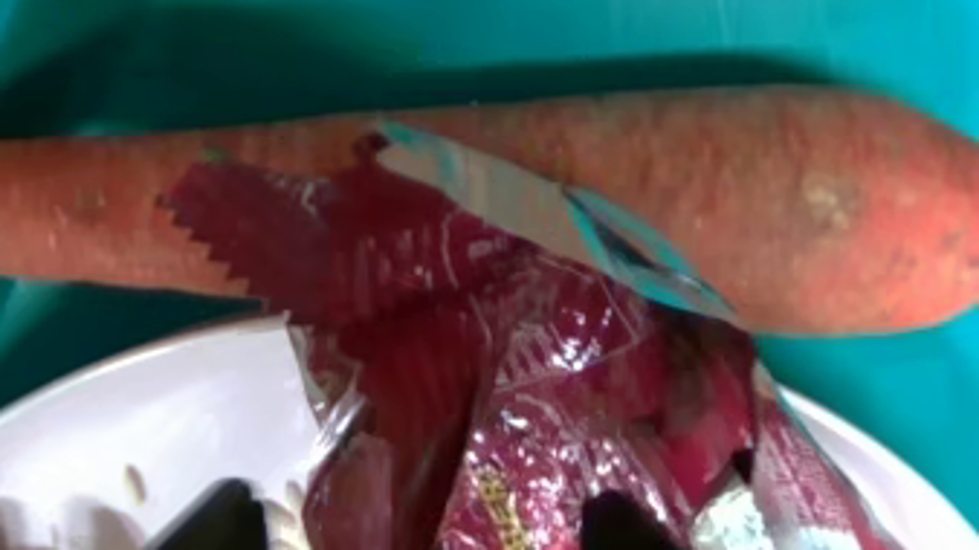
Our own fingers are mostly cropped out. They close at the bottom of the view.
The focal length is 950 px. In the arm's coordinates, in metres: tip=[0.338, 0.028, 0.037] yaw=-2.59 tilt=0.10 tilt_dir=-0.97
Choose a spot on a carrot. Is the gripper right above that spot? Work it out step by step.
Carrot: pixel (832, 204)
Going straight down, the gripper lands at: (416, 529)
Gap right in the image ~ 0.043 m
Gap up in the image ~ 0.031 m
Image right, in the arm's axes = (cos(yaw), sin(yaw)) = (cos(-2.59), sin(-2.59)) = (-0.852, -0.524)
Image up, in the arm's axes = (-sin(yaw), cos(yaw)) = (0.524, -0.852)
Move = gap right * image right + gap up * image up = 0.043 * (-0.852, -0.524) + 0.031 * (0.524, -0.852) = (-0.020, -0.049) m
Goal = tip + move = (0.338, 0.028) + (-0.020, -0.049) = (0.318, -0.021) m
Length of the move = sqrt((-0.020)**2 + (-0.049)**2) = 0.053 m
Lined up (within 0.02 m)? 0.053 >= 0.02, so no
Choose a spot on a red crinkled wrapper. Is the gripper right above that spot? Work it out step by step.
Red crinkled wrapper: pixel (534, 392)
Going straight down, the gripper lands at: (416, 529)
Gap right in the image ~ 0.010 m
Gap up in the image ~ 0.021 m
Image right, in the arm's axes = (cos(yaw), sin(yaw)) = (cos(-2.59), sin(-2.59)) = (-0.852, -0.524)
Image up, in the arm's axes = (-sin(yaw), cos(yaw)) = (0.524, -0.852)
Move = gap right * image right + gap up * image up = 0.010 * (-0.852, -0.524) + 0.021 * (0.524, -0.852) = (0.002, -0.023) m
Goal = tip + move = (0.338, 0.028) + (0.002, -0.023) = (0.340, 0.005) m
Length of the move = sqrt(0.002**2 + (-0.023)**2) = 0.023 m
Lined up (within 0.02 m)? 0.023 >= 0.02, so no
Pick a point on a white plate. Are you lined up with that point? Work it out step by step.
White plate: pixel (186, 409)
Going straight down, the gripper lands at: (416, 529)
Gap right in the image ~ -0.032 m
Gap up in the image ~ -0.008 m (as if seen from straight overhead; perspective puts the point's pixel above the landing spot)
Image right, in the arm's axes = (cos(yaw), sin(yaw)) = (cos(-2.59), sin(-2.59)) = (-0.852, -0.524)
Image up, in the arm's axes = (-sin(yaw), cos(yaw)) = (0.524, -0.852)
Move = gap right * image right + gap up * image up = -0.032 * (-0.852, -0.524) + (-0.008) * (0.524, -0.852) = (0.023, 0.024) m
Goal = tip + move = (0.338, 0.028) + (0.023, 0.024) = (0.361, 0.052) m
Length of the move = sqrt(0.023**2 + 0.024**2) = 0.033 m
Lined up (within 0.02 m)? 0.033 >= 0.02, so no
